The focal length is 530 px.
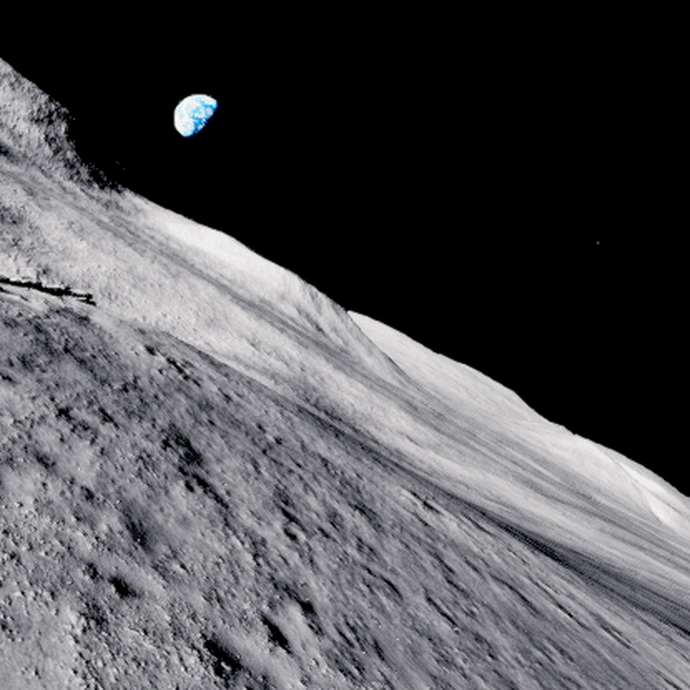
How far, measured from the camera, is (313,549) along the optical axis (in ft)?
32.5

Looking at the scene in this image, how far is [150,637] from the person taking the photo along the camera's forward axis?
547cm

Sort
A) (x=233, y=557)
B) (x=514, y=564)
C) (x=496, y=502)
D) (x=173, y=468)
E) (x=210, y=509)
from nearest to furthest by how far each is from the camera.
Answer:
1. (x=233, y=557)
2. (x=210, y=509)
3. (x=173, y=468)
4. (x=514, y=564)
5. (x=496, y=502)

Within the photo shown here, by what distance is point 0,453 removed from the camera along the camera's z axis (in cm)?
721

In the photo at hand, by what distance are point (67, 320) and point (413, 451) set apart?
2448 inches

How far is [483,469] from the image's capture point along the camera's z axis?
8106 cm

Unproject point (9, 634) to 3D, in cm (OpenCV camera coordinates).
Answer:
(-294, 254, 455)

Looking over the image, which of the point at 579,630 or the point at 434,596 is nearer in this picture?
the point at 434,596

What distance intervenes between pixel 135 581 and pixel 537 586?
1393 cm

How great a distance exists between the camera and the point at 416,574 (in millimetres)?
11631

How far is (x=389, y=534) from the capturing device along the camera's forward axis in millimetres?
13326

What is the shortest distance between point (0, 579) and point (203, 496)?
450 cm

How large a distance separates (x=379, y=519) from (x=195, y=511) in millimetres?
6603

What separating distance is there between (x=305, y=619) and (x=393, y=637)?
1.73m

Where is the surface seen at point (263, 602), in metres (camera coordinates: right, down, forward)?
(-1.13, 3.52, 7.27)

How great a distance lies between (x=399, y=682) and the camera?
7.27 meters

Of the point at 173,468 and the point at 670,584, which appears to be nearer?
the point at 173,468

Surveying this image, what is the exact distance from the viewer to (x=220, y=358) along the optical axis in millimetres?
72025

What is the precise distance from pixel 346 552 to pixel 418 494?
32.8 ft

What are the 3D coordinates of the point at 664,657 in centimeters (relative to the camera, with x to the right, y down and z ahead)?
(942, 929, 1645)

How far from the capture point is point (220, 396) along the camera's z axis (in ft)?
58.6

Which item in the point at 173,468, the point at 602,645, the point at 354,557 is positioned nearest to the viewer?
the point at 173,468

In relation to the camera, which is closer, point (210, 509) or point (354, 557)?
point (210, 509)
